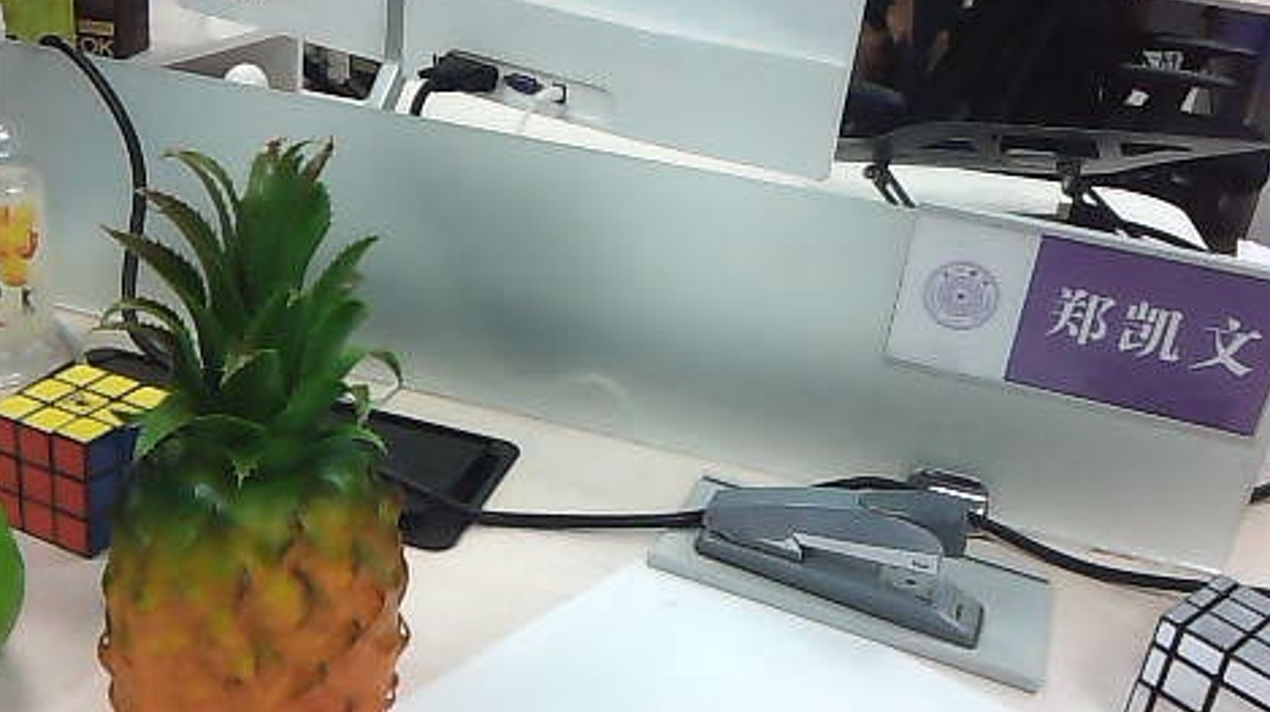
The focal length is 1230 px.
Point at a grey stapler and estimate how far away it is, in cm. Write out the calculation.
Pixel: (865, 550)
Endpoints: (833, 598), (870, 491)
Size in pixels = sqrt((870 - 833)**2 + (598 - 491)**2) = 113 px
Real size ~ 5.3 cm
Distance from the camera = focal length * real size / size in pixels = 1230 * 5.3 / 113 = 57.7 cm
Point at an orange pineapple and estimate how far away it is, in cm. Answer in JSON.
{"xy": [255, 634], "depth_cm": 38.3}
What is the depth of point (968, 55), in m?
1.591
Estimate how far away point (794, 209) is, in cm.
62.4
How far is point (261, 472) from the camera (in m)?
0.388
